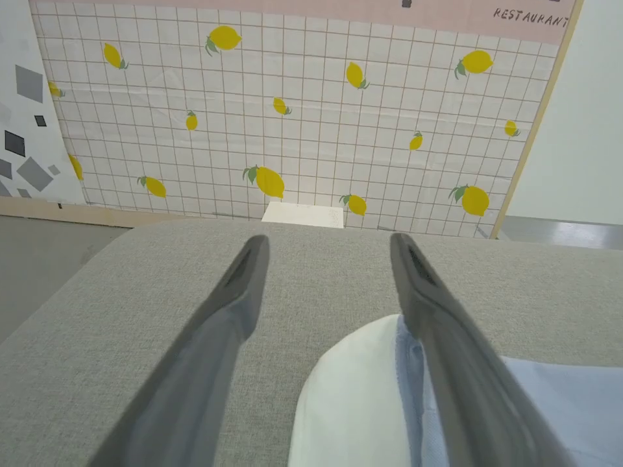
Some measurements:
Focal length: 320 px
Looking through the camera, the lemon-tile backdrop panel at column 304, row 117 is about 0.81 meters away.
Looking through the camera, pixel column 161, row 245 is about 0.38 meters away.
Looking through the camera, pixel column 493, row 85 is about 0.74 meters away.
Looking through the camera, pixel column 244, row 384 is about 0.22 meters away.
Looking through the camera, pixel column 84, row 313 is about 0.28 meters away.
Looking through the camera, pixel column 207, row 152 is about 0.88 meters away.
